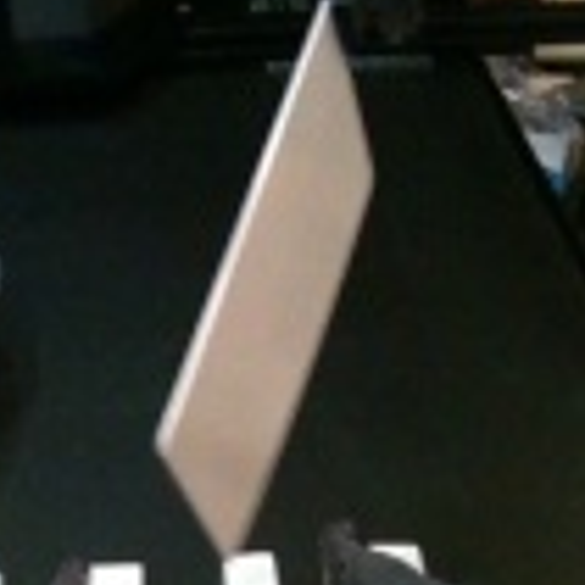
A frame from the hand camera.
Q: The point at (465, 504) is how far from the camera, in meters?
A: 0.420 m.
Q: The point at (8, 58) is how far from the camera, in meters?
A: 0.557 m.
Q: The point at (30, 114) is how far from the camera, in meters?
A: 0.564 m.
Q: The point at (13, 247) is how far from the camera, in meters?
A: 0.490 m.
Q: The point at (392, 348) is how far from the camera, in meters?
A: 0.479 m.
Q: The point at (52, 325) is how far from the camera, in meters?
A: 0.459 m.
